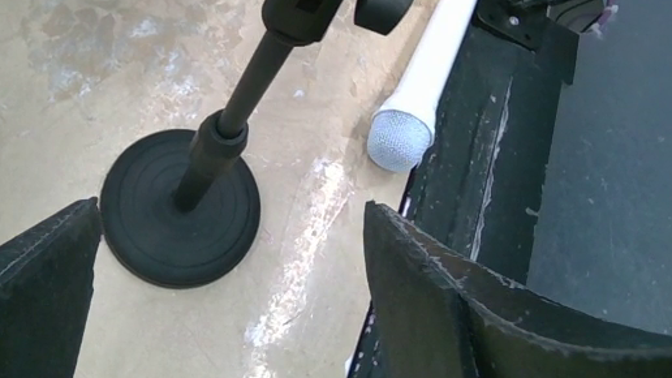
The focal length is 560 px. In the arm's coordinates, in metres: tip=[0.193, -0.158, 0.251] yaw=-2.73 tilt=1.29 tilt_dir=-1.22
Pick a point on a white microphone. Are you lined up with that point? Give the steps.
White microphone: pixel (404, 121)
Spot straight below the gripper: (158, 317)
Offset right in the picture ≈ 0.166 m
Offset up in the picture ≈ 0.138 m
Picture right, in the arm's axes = (cos(yaw), sin(yaw)) = (cos(-2.73), sin(-2.73)) = (-0.916, -0.400)
Picture up, in the arm's axes = (-sin(yaw), cos(yaw)) = (0.400, -0.916)
Move = offset right · picture right + offset up · picture up = 0.166 · (-0.916, -0.400) + 0.138 · (0.400, -0.916) = (-0.097, -0.193) m
Goal = tip + move = (0.193, -0.158) + (-0.097, -0.193) = (0.096, -0.351) m
Distance to move = √((-0.097)² + (-0.193)²) = 0.216 m
Lined up (within 0.02 m)? 0.216 ≥ 0.02, so no
